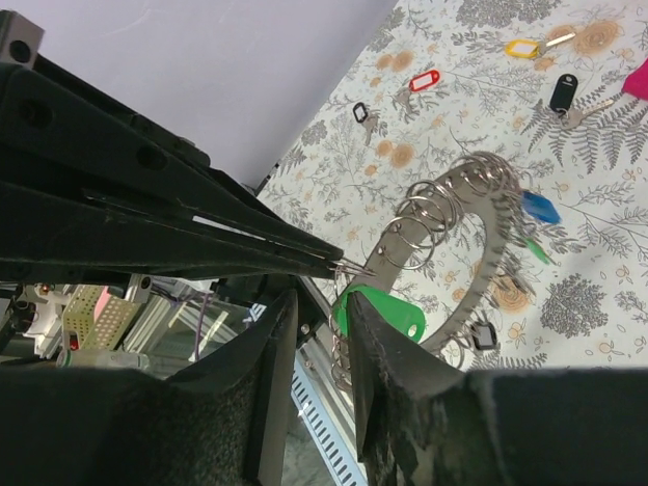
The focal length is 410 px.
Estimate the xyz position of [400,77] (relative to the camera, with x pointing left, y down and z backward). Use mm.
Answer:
(-124, -268, -657)

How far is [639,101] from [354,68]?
0.460 meters

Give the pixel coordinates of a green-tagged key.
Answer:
(382,309)

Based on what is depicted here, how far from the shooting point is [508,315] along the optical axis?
0.432 meters

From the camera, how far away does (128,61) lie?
645 millimetres

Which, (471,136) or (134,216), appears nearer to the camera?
(134,216)

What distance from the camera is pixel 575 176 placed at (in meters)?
0.431

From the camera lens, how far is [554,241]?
0.425 m

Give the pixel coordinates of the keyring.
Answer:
(496, 236)

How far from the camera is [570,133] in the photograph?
0.449 metres

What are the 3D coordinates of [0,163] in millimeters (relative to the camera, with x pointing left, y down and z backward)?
(89, -22, -111)

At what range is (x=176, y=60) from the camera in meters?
0.677

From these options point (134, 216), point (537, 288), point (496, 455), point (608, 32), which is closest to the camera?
point (496, 455)

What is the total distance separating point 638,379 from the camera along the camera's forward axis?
34 mm

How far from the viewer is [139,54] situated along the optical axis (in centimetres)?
64.7

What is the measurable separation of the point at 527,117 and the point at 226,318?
58.4 cm

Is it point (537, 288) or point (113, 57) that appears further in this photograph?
point (113, 57)

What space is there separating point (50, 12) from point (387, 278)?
664 millimetres

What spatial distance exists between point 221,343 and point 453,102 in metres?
0.558
